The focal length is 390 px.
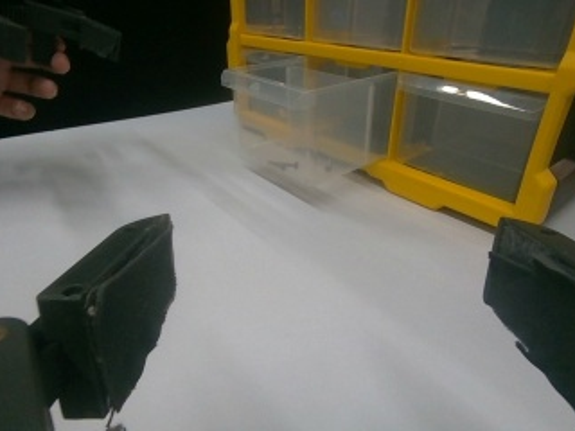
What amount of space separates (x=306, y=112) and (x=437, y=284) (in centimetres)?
15.2

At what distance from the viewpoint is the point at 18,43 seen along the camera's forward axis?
249mm

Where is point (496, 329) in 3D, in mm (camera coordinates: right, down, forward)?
(116, 63, 215)

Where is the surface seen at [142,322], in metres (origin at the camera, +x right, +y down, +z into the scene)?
(-0.029, 0.021, 0.078)

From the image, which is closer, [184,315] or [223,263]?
[184,315]

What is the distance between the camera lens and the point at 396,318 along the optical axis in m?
0.224

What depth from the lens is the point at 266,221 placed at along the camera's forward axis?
1.062 ft

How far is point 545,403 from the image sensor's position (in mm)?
176

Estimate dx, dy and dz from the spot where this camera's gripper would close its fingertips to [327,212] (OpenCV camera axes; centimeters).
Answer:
(2.5, -0.9, 22.1)

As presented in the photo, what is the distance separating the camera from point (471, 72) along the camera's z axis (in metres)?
0.277

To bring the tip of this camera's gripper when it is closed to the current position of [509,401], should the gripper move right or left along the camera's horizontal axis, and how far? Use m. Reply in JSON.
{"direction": "right", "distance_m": 0.092}

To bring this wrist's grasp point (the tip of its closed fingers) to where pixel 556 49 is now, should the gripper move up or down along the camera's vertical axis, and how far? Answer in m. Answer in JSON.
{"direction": "up", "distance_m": 0.110}

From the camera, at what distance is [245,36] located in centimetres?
46.8

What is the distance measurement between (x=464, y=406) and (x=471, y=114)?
8.28 inches

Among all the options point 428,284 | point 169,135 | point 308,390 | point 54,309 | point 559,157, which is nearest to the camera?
point 54,309

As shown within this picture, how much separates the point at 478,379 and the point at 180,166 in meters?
0.347

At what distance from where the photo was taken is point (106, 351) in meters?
0.067

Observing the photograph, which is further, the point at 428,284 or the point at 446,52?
the point at 446,52

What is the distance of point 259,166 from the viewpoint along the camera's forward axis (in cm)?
38.8

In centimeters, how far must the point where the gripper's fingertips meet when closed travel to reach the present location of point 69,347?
6.8

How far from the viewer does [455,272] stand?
0.856ft

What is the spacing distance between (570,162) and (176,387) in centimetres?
30.9

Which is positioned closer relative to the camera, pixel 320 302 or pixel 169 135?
pixel 320 302

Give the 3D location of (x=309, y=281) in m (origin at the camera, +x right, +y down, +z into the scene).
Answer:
(0.015, 0.043, 0.255)

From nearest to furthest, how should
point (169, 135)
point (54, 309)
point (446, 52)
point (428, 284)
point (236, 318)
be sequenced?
point (54, 309) → point (236, 318) → point (428, 284) → point (446, 52) → point (169, 135)

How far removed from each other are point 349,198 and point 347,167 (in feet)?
0.105

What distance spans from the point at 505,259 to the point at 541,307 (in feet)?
0.037
